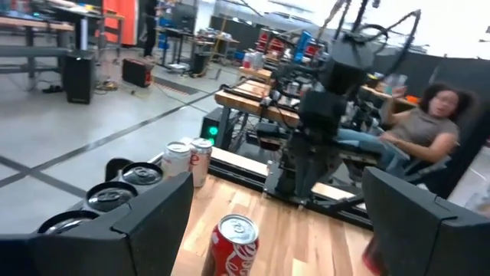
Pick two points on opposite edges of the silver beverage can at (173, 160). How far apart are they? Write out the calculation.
Real size ≈ 6.7 cm
Edge pixels: (161, 160), (190, 160)
Apparent size = 190 - 161 = 29 px
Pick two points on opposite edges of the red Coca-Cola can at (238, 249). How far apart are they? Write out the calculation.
Real size ≈ 6.7 cm
Edge pixels: (210, 242), (256, 254)
Apparent size = √((256 - 210)² + (254 - 242)²) = 48 px
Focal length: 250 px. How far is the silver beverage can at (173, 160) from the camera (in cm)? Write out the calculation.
Depth = focal length × real size / apparent size = 250 × 6.7 / 29 = 57.8 cm
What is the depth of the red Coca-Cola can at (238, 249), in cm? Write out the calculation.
Depth = focal length × real size / apparent size = 250 × 6.7 / 48 = 34.9 cm
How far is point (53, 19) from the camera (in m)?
3.175
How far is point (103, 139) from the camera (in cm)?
252.3
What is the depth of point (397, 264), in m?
0.085
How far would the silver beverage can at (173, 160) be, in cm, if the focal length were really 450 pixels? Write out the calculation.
Depth = focal length × real size / apparent size = 450 × 6.7 / 29 = 104.0 cm
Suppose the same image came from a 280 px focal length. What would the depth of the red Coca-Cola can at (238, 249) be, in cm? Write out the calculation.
Depth = focal length × real size / apparent size = 280 × 6.7 / 48 = 39.1 cm
